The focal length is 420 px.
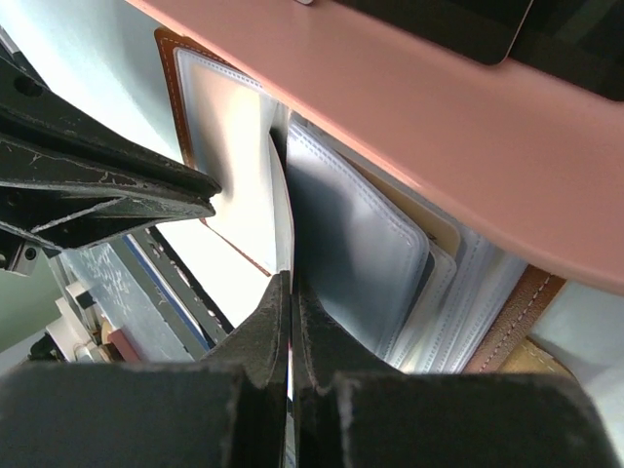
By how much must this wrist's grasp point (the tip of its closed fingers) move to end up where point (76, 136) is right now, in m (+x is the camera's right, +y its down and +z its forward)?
(-0.082, -0.054, 0.006)

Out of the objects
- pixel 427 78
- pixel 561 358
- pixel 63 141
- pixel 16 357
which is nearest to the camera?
pixel 427 78

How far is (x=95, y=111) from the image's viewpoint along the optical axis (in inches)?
10.88

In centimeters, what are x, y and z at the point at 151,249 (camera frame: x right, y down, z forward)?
(-12.8, 1.2, 33.1)

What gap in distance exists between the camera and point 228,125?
163 mm

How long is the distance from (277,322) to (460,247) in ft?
0.162

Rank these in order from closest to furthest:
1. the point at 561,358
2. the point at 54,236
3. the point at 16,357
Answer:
the point at 561,358 → the point at 54,236 → the point at 16,357

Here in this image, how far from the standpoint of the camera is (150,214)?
184 mm

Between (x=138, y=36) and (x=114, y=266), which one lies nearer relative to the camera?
(x=138, y=36)

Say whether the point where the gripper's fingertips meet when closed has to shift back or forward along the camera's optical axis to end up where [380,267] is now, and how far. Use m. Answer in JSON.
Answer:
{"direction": "back", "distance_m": 0.028}

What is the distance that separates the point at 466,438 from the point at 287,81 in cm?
6.1

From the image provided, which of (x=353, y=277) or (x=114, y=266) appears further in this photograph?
(x=114, y=266)

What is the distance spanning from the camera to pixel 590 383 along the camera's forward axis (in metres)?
0.109

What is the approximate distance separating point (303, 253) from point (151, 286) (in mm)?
274

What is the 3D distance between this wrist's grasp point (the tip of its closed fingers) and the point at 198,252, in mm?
132

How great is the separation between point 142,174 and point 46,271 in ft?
5.975

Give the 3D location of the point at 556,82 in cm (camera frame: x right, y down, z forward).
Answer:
(4.4, -2.7, 7.6)

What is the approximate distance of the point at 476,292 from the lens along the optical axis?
0.113m

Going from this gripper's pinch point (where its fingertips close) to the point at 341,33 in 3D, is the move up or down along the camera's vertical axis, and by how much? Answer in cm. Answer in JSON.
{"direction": "up", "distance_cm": 6.0}

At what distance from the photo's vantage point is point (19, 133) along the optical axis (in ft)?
0.496

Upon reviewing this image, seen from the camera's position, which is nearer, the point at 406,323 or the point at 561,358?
the point at 561,358

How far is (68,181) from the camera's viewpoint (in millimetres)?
150

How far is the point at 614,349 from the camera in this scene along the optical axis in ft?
0.329

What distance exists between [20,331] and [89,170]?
81.95 inches

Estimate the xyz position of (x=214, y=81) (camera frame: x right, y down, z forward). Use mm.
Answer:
(-37, -57, 156)

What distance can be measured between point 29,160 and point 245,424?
151 mm

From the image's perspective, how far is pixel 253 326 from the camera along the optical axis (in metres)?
0.095
